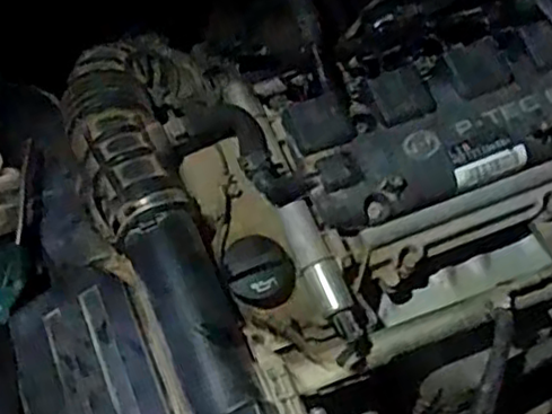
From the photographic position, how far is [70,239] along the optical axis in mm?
674

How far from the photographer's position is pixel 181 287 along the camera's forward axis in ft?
1.807

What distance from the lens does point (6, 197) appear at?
0.661 metres

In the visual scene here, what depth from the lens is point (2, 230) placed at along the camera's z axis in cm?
65.9

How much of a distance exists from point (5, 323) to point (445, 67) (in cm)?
45.8

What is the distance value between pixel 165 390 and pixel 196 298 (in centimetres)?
7.0

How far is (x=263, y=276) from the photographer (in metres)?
0.610

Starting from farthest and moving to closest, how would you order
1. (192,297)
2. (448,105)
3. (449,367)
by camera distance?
(449,367), (448,105), (192,297)

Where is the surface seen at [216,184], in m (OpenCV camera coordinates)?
(-0.054, -0.020, 0.659)

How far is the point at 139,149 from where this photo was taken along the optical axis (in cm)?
60.3

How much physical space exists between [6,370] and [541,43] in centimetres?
57.0

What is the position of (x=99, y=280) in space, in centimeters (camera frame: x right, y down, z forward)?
(-13.8, 5.8, 56.8)

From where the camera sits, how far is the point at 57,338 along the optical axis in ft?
1.886

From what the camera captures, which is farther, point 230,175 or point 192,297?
point 230,175

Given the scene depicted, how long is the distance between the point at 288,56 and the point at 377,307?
268 millimetres

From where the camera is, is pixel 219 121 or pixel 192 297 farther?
pixel 219 121

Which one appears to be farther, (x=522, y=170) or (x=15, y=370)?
(x=522, y=170)

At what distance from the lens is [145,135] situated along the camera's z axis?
61.8 centimetres

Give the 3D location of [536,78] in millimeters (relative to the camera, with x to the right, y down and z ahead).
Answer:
(243, -121, 703)

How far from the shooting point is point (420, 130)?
2.194ft

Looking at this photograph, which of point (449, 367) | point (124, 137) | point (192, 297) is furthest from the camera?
point (449, 367)

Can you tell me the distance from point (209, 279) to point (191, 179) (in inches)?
5.69

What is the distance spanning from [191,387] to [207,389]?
0.041 ft
